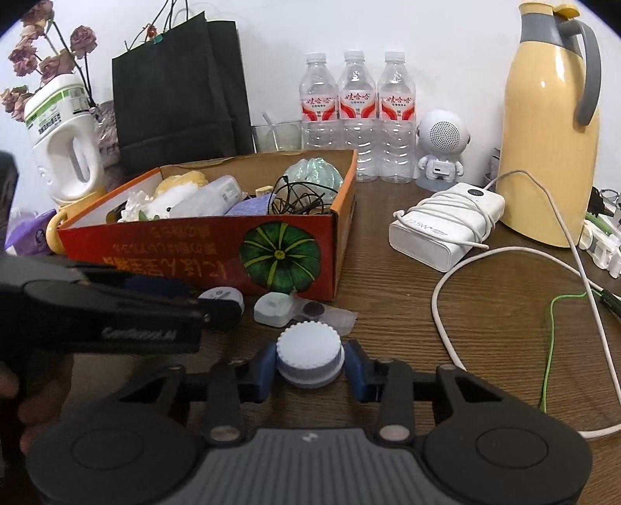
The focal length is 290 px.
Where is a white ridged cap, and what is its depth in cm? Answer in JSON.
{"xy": [311, 355], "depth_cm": 14.4}
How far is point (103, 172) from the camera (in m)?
0.354
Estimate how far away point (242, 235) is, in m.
0.192
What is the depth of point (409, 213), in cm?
26.6
